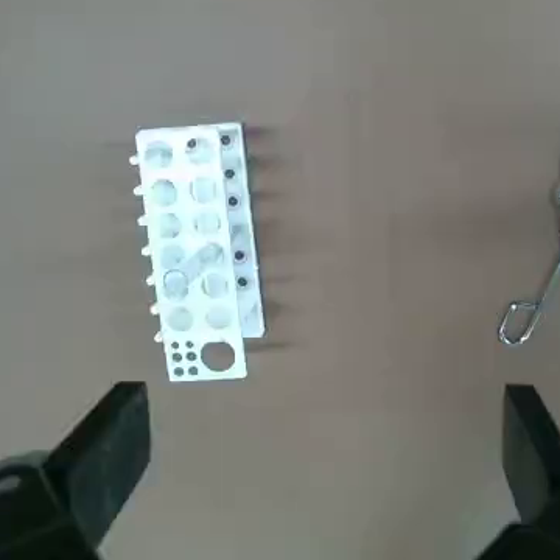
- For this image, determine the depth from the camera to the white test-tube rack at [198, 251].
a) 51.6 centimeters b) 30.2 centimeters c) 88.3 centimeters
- a
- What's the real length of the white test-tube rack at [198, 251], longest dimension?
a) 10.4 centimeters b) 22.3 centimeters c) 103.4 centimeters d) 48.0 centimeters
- b
